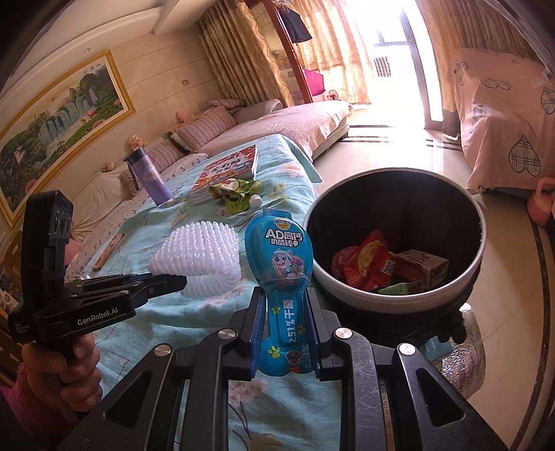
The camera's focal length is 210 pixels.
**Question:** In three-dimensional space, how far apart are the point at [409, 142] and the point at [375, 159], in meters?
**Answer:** 0.474 meters.

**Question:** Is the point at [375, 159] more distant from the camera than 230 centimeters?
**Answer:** No.

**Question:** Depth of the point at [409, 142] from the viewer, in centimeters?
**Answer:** 144.5 centimeters.

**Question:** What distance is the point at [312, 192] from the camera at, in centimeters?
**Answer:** 37.6 centimeters.

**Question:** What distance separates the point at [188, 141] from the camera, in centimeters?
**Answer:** 196.1 centimeters.

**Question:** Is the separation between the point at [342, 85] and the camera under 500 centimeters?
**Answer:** Yes.

